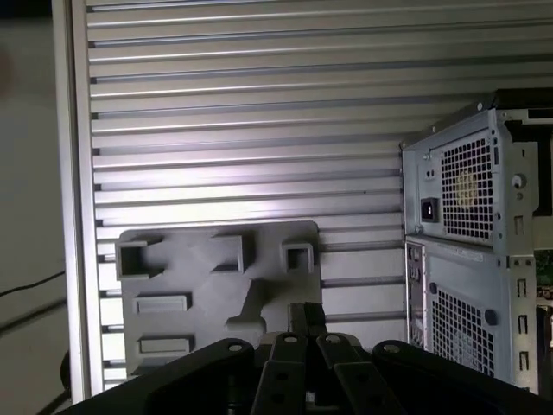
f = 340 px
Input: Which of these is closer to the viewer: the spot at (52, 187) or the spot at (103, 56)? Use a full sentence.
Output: Comparing the spot at (52, 187) and the spot at (103, 56), the smaller distance from the camera belongs to the spot at (103, 56).
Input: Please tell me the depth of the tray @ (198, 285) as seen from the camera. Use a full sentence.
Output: The tray @ (198, 285) has a depth from the camera of 36.9 centimeters.
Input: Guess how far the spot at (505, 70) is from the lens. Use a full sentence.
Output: The distance between the lens and the spot at (505, 70) is 36.9 centimeters.
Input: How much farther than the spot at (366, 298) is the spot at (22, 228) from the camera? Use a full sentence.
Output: Compared with the spot at (366, 298), the spot at (22, 228) is farther from the lens by 80.3 centimeters.
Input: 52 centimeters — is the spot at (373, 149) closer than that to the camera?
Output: Yes
